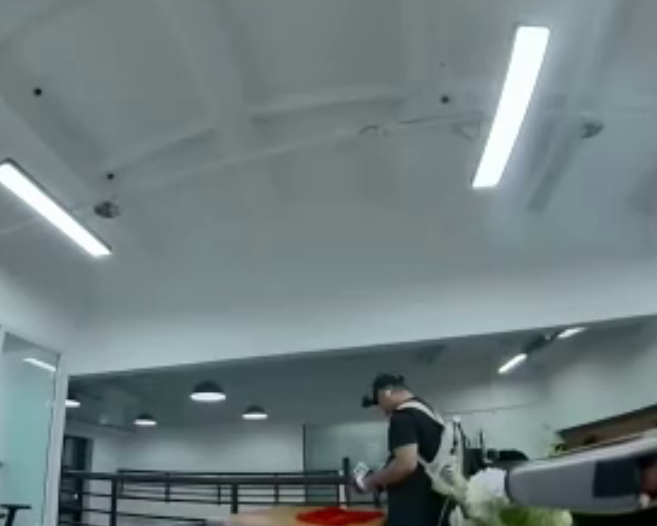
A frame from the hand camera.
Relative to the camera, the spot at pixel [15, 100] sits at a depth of 1963 millimeters.
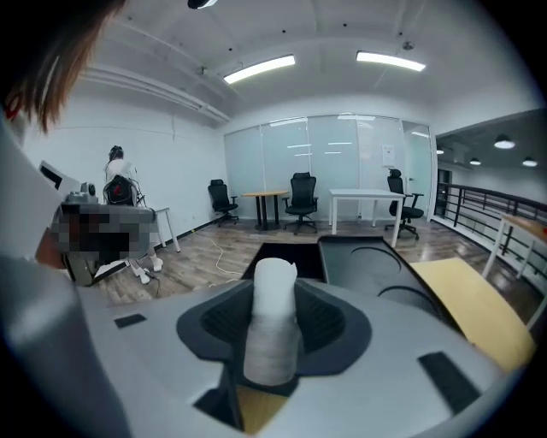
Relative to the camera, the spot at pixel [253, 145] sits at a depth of 2819 millimeters.
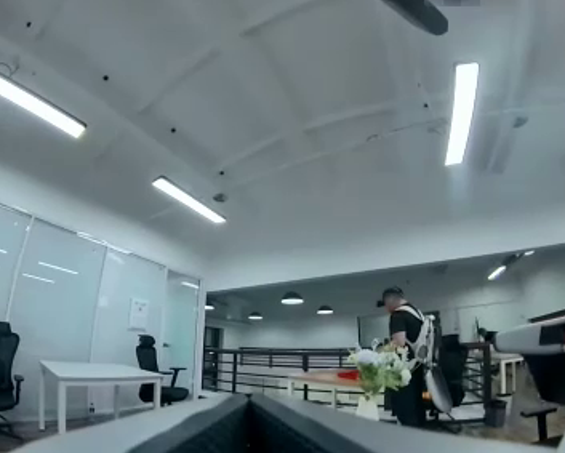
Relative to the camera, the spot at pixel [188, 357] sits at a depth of 3538 millimeters.
